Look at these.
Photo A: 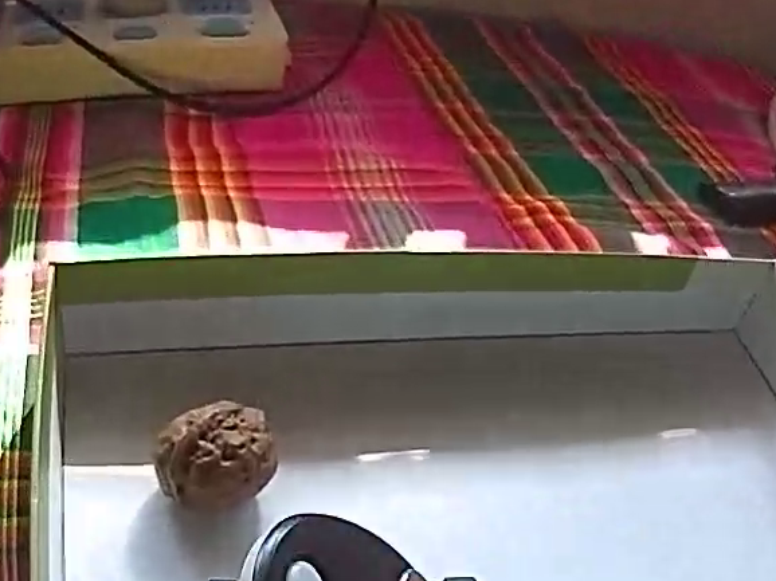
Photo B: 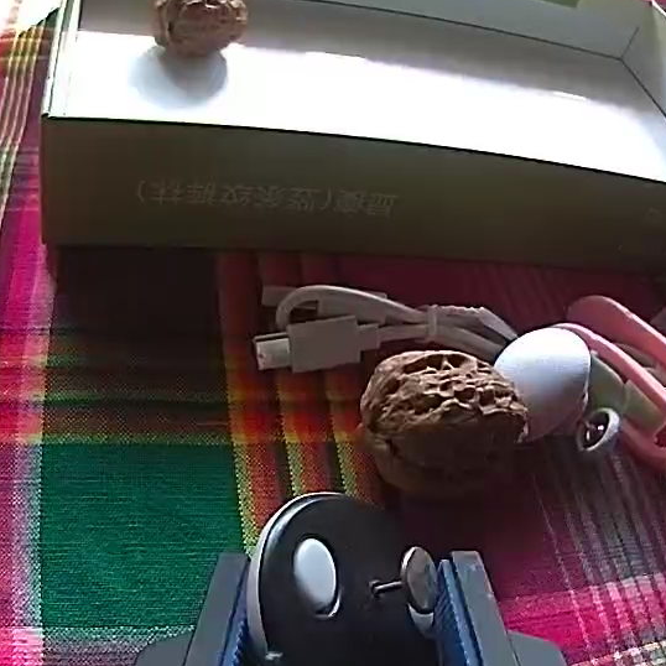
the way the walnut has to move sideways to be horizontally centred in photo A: right.
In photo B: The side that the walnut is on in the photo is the right.
